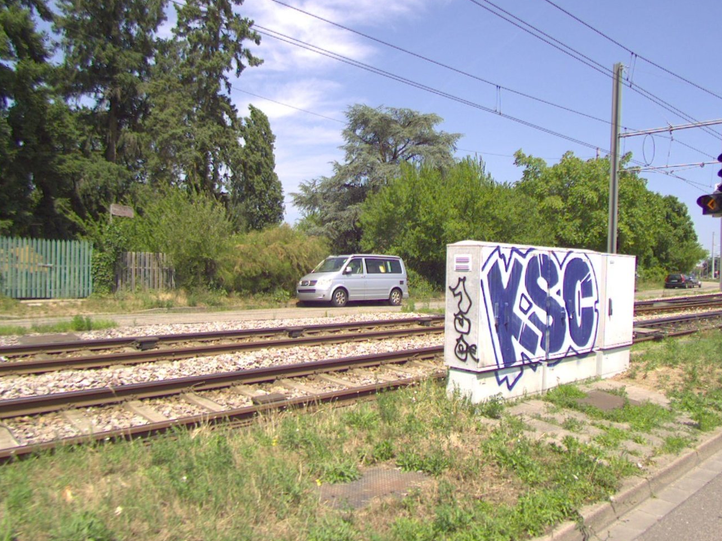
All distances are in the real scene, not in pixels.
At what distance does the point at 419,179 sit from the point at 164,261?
14.4 meters

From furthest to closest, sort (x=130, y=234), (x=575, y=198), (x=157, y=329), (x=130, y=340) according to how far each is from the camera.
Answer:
1. (x=575, y=198)
2. (x=130, y=234)
3. (x=157, y=329)
4. (x=130, y=340)

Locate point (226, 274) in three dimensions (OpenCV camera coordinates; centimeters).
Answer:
(-480, 16, 1945)

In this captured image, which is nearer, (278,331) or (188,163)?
(278,331)

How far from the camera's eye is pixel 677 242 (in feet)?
209

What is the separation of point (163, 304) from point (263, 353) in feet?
34.4

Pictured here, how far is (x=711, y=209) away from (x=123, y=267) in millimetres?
16450

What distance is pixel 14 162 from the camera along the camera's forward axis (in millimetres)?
21011

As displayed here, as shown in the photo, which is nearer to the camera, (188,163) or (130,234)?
(130,234)

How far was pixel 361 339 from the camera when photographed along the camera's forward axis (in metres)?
10.9

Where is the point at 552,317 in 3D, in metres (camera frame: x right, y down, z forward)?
(1.92, 0.45, 5.69)

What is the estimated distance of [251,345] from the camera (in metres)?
9.17

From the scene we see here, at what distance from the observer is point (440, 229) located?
2705 centimetres

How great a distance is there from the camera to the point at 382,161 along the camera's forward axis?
46.9 meters

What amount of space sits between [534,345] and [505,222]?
24.9 m

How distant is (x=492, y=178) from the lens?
29.1 m

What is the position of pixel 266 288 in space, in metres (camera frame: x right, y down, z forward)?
(-3.83, 0.71, 22.26)

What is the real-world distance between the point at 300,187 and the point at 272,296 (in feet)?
107

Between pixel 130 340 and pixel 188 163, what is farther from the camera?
pixel 188 163

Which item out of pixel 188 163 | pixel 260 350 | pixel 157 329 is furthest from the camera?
pixel 188 163

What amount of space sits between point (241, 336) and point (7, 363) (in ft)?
15.1

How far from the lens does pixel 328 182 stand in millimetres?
49188

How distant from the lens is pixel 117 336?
32.2ft
